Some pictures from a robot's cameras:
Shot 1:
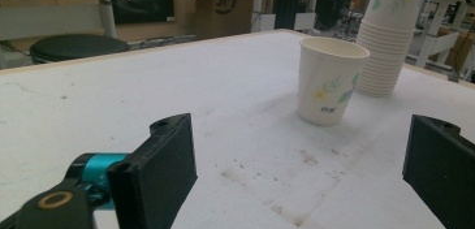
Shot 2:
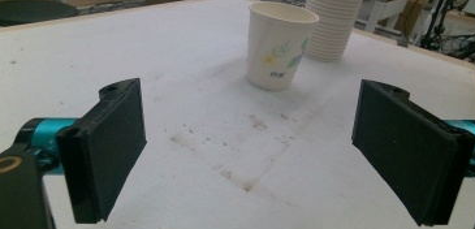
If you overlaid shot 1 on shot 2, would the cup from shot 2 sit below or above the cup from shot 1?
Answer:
above
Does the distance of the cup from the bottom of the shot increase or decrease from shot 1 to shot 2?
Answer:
increase
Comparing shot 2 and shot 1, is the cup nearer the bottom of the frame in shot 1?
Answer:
yes
